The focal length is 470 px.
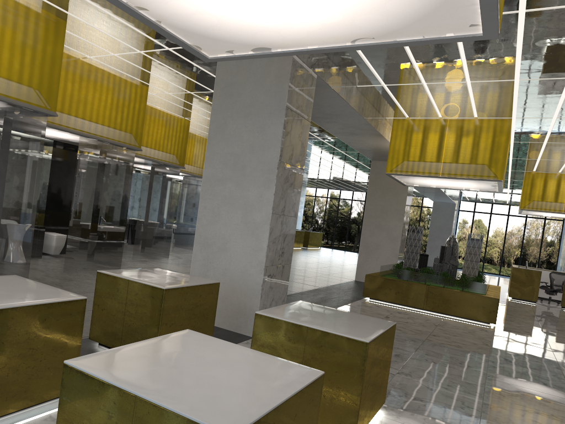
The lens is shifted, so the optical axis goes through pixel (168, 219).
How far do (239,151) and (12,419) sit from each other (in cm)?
641

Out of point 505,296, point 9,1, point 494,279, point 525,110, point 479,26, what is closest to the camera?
point 479,26

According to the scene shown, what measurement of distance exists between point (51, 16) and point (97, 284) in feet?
19.8

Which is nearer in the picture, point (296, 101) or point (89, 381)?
point (89, 381)

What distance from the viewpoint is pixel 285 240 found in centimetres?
951

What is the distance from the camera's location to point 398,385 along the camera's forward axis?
7173 millimetres

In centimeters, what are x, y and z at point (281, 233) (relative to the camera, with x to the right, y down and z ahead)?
(223, 28, 928)

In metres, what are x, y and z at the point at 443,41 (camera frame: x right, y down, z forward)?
(2.58, -1.66, 4.39)

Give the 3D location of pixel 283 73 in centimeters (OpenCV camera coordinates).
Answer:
(217, -271, 879)

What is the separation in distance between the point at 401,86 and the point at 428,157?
3780 mm

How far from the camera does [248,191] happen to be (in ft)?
29.9

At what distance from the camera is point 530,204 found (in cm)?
2148

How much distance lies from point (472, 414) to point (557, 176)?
66.4 feet

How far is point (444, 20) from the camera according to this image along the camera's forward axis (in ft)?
13.2

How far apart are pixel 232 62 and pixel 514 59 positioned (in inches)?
211

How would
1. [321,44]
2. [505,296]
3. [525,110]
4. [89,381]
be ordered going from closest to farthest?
[89,381], [321,44], [525,110], [505,296]

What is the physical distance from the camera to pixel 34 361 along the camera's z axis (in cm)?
468

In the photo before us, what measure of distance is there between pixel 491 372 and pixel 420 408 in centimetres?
337

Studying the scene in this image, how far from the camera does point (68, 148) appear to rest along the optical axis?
54.3ft

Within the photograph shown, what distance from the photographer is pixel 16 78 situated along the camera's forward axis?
9.34m

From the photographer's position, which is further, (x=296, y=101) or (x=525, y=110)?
(x=525, y=110)

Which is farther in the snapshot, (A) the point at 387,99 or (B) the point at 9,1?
(A) the point at 387,99

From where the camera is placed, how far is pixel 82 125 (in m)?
13.0
